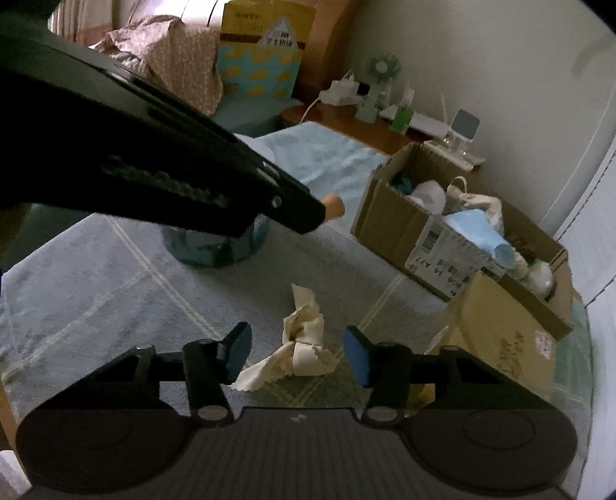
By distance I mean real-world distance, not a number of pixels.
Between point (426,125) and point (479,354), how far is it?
76 centimetres.
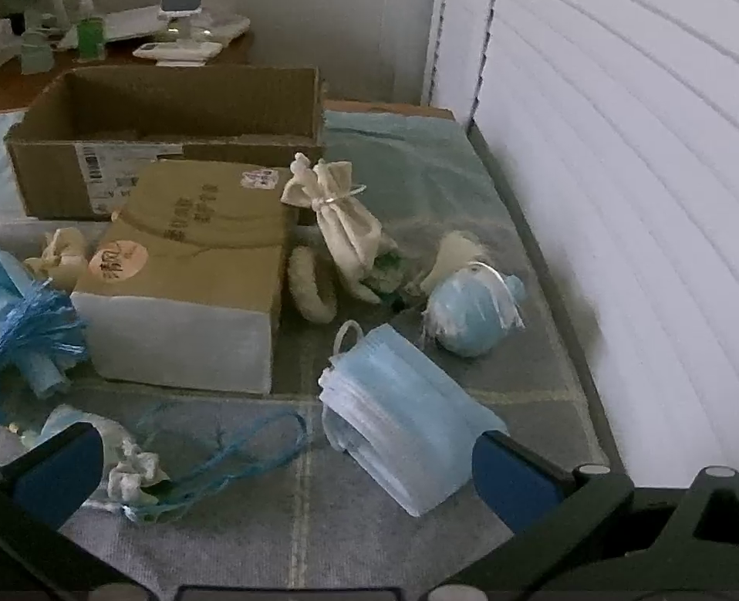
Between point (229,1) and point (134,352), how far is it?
90 centimetres.
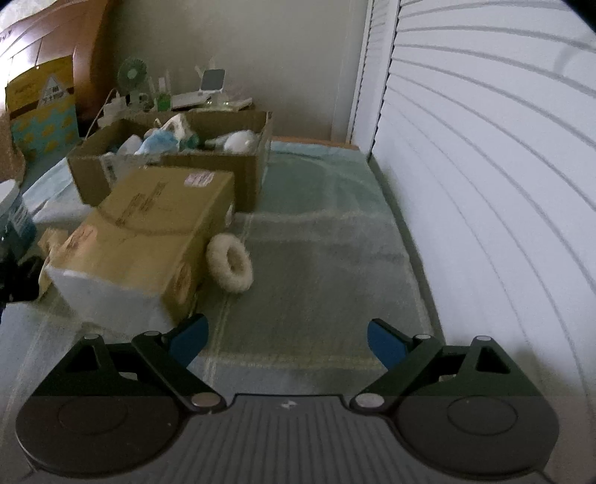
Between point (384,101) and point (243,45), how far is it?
62 centimetres.
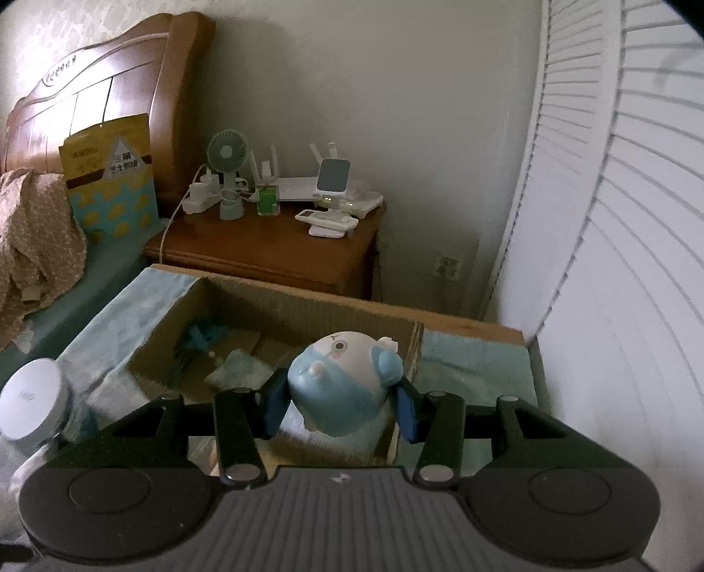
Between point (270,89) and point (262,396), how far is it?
89 centimetres.
